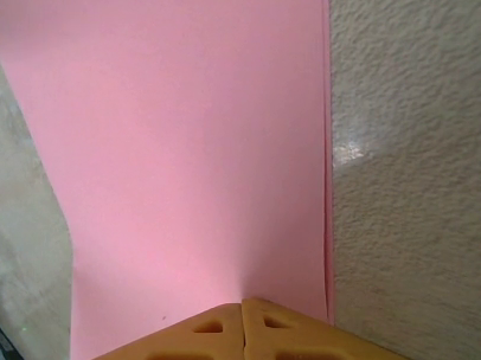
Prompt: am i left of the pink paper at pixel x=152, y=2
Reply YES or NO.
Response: NO

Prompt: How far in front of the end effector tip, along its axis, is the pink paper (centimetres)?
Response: 0.7

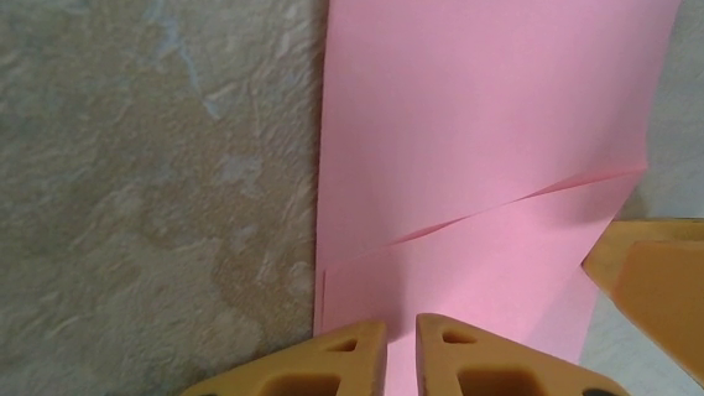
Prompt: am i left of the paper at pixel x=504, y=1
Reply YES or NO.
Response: YES

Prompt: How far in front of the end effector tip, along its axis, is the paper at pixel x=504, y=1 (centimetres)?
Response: 1.6

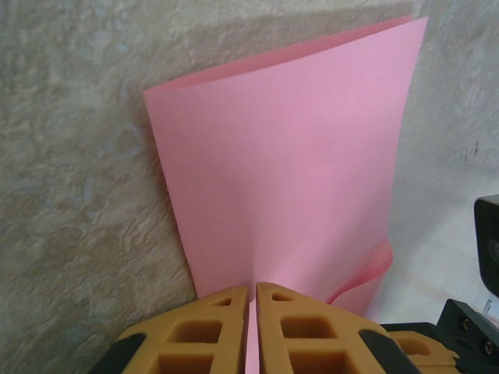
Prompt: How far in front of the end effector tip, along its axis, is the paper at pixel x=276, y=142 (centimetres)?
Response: 0.6

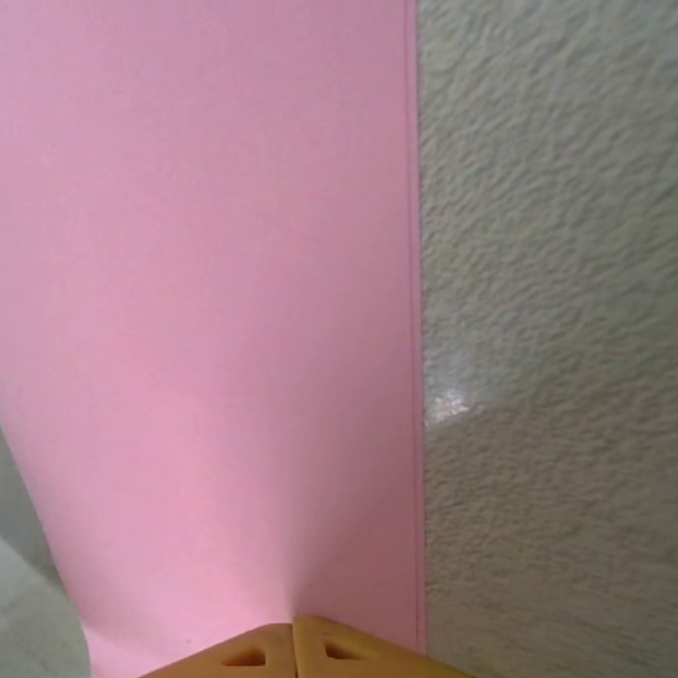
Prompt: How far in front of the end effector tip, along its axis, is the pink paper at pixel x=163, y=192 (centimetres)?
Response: 0.6

